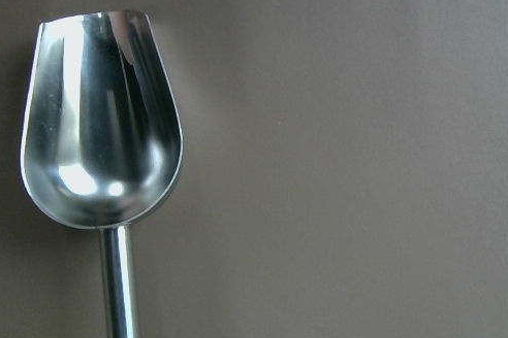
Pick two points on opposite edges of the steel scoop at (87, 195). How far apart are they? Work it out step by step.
True size ≈ 7.9 cm
Endpoints: (25, 189), (159, 203)
Size in the image = √((159 - 25)² + (203 - 189)²) = 135 px
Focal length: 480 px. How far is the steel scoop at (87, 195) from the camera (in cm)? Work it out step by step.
Distance = focal length · true size / size in the image = 480 · 7.9 / 135 = 28.1 cm
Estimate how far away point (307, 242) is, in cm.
33.8
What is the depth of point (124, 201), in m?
0.30
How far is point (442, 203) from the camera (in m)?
0.34
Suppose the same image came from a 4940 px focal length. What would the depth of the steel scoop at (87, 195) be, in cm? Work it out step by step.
Distance = focal length · true size / size in the image = 4940 · 7.9 / 135 = 289.1 cm
